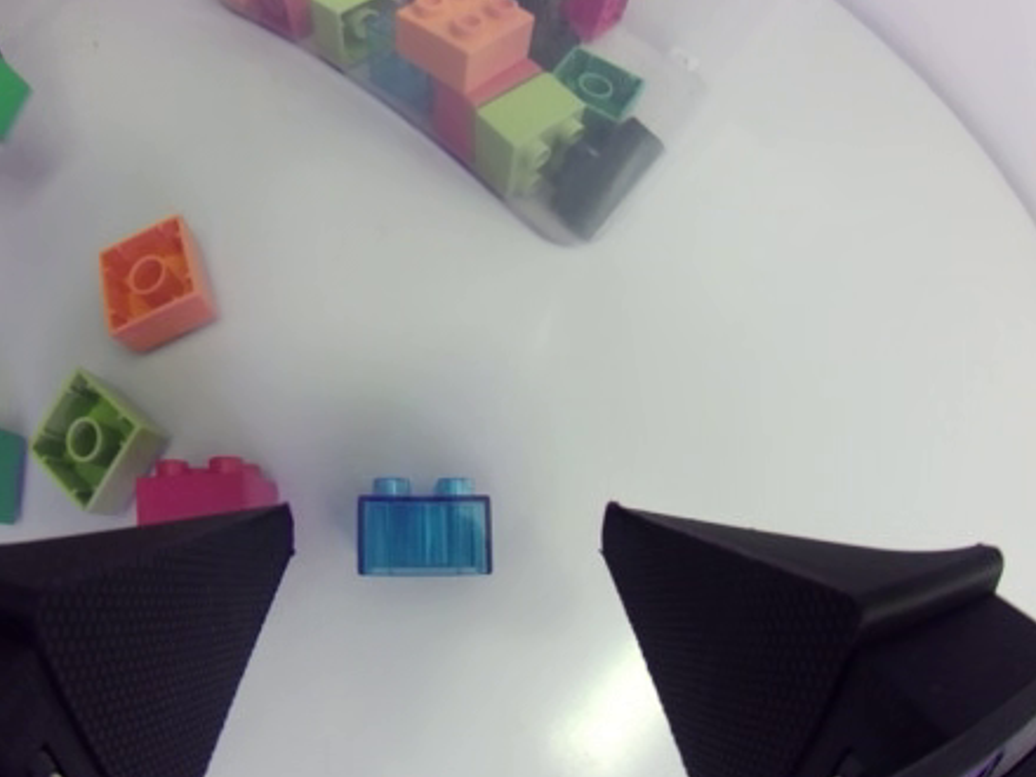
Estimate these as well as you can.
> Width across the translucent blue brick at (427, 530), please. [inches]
0.8 in
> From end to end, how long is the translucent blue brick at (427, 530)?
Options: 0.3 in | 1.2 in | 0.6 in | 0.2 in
1.2 in
